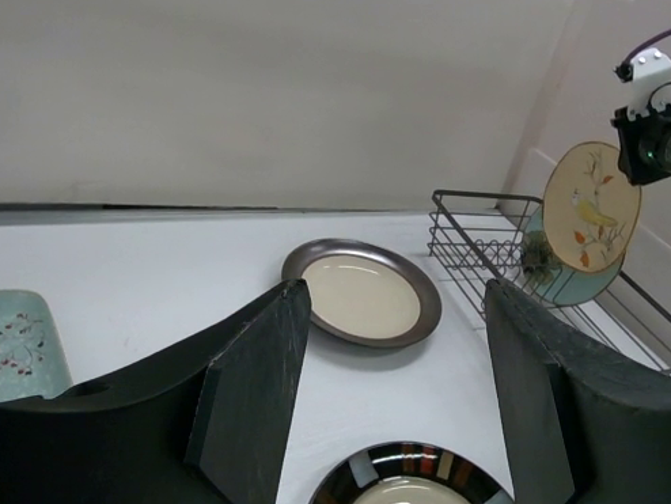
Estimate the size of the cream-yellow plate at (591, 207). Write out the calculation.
Real size: about 18.5 cm
Opposite edges: (571, 265), (611, 146)
Size in the image = sqrt((611 - 571)^2 + (265 - 146)^2) = 126 px
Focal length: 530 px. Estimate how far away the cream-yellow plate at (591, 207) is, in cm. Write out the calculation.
Distance = focal length * real size / size in the image = 530 * 18.5 / 126 = 77.8 cm
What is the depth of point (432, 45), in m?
0.868
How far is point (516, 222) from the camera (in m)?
1.151
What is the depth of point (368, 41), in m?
0.803
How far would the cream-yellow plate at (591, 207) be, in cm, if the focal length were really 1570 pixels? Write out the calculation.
Distance = focal length * real size / size in the image = 1570 * 18.5 / 126 = 230.5 cm
